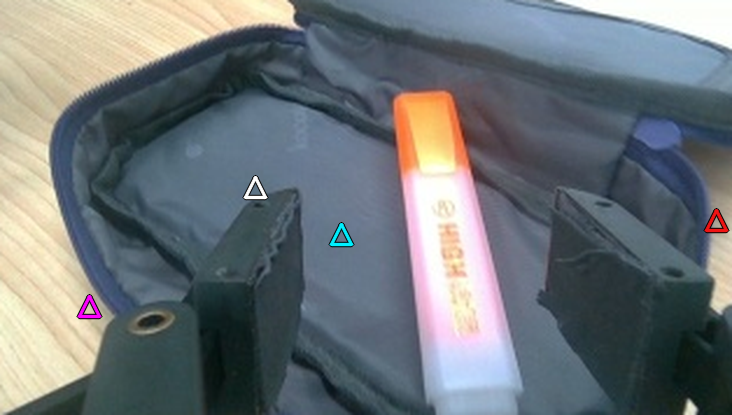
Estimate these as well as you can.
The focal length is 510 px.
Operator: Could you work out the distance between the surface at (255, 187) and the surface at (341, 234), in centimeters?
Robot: 4.4cm
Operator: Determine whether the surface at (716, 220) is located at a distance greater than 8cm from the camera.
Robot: Yes
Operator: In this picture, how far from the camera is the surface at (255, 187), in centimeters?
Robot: 20.4cm
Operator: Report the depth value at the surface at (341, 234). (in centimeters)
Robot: 18.5cm
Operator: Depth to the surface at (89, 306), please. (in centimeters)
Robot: 18.9cm
